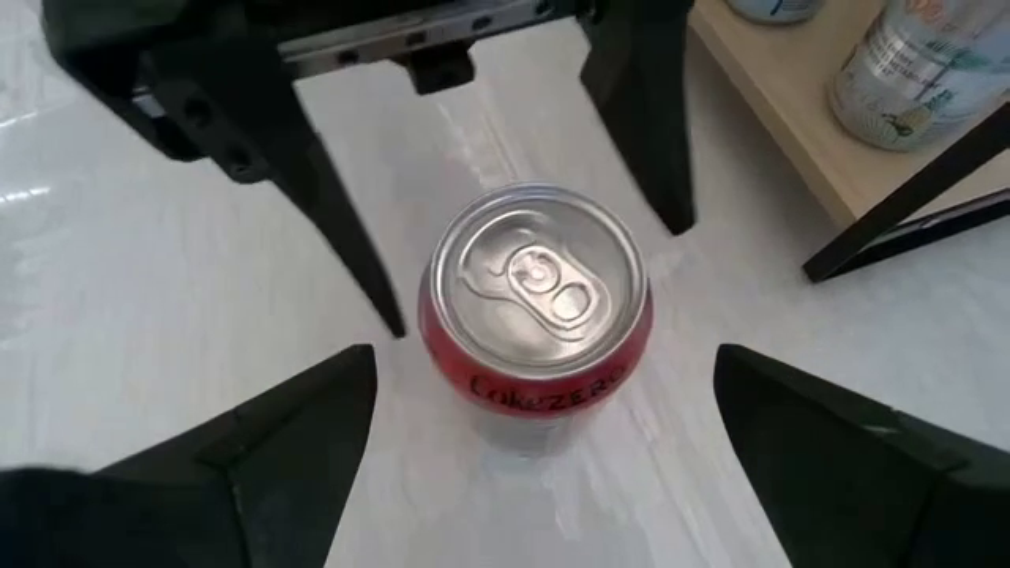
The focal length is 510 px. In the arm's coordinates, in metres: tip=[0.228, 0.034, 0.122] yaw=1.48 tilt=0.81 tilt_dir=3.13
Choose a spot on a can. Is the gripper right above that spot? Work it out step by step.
Can: at (534, 302)
Spot straight below the gripper: (551, 378)
Offset right in the image: about -0.004 m
Offset up in the image: about 0.019 m
Image right, in the arm's axes = (cos(yaw), sin(yaw)) = (cos(1.48), sin(1.48)) = (0.091, 0.996)
Image up, in the arm's axes = (-sin(yaw), cos(yaw)) = (-0.996, 0.091)
Move = offset right * image right + offset up * image up = -0.004 * (0.091, 0.996) + 0.019 * (-0.996, 0.091) = (-0.019, -0.002) m
Target = tip + move = (0.228, 0.034) + (-0.019, -0.002) = (0.209, 0.032) m
Distance to move = sqrt((-0.019)^2 + (-0.002)^2) = 0.019 m
Lined up (within 0.02 m)? 0.019 < 0.02, so yes
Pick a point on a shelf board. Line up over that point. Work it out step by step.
Shelf board: at (780, 60)
Spot straight below the gripper: (551, 378)
Offset right in the image: about 0.125 m
Offset up in the image: about 0.184 m
Image right, in the arm's axes = (cos(yaw), sin(yaw)) = (cos(1.48), sin(1.48)) = (0.091, 0.996)
Image up, in the arm's axes = (-sin(yaw), cos(yaw)) = (-0.996, 0.091)
Move = offset right * image right + offset up * image up = 0.125 * (0.091, 0.996) + 0.184 * (-0.996, 0.091) = (-0.172, 0.141) m
Target = tip + move = (0.228, 0.034) + (-0.172, 0.141) = (0.056, 0.175) m
Distance to move = sqrt((-0.172)^2 + 0.141^2) = 0.222 m
Lined up before moving (within 0.02 m)? 0.222 >= 0.02, so no
